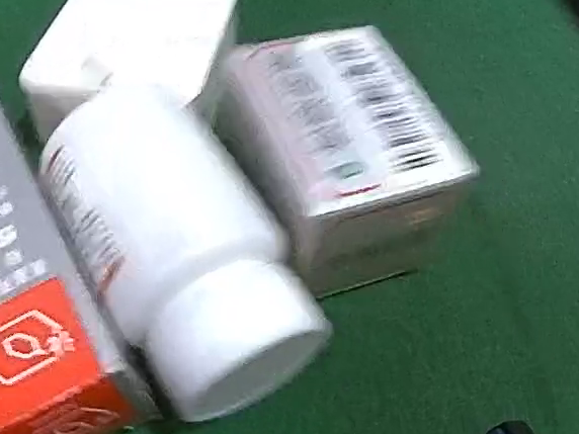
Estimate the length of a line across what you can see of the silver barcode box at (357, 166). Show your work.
Actual span: about 5.7 cm
Edge pixels: (286, 38), (414, 268)
Span in pixels = sqrt((414 - 286)^2 + (268 - 38)^2) = 263 px
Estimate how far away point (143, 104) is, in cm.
11.7
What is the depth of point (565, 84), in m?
0.179
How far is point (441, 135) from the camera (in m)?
0.114
